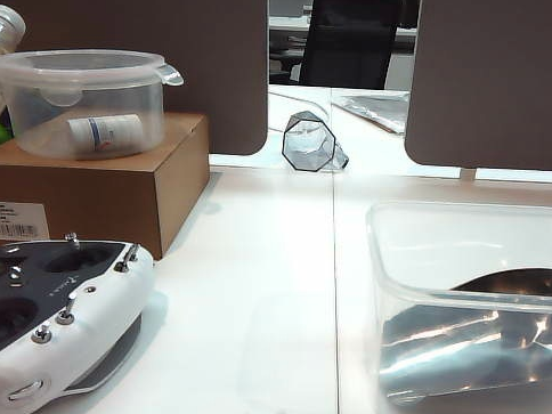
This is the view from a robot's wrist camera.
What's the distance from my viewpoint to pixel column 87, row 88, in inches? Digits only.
18.8
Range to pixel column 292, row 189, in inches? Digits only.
27.6
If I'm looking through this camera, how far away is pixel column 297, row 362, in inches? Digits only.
14.7
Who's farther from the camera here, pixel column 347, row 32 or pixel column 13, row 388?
pixel column 347, row 32
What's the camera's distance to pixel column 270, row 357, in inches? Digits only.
14.9
